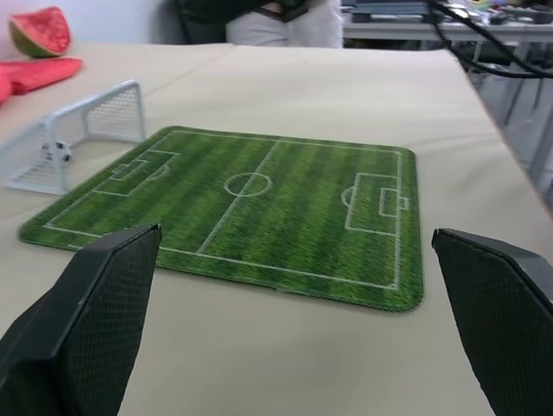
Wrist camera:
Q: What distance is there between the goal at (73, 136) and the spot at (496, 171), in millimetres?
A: The goal at (73, 136) and the spot at (496, 171) sit about 365 millimetres from each other.
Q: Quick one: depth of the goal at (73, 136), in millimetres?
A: The range from the camera to the goal at (73, 136) is 377 millimetres.
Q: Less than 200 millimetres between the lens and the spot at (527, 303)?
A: yes
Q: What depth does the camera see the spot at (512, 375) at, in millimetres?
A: The camera is separated from the spot at (512, 375) by 71 millimetres.
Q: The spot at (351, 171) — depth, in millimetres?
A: The spot at (351, 171) is at a depth of 302 millimetres.
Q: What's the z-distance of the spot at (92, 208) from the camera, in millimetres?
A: Measured from the camera, the spot at (92, 208) is 259 millimetres away.
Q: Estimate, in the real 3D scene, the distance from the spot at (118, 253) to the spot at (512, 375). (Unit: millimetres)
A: The distance of the spot at (118, 253) from the spot at (512, 375) is about 75 millimetres.
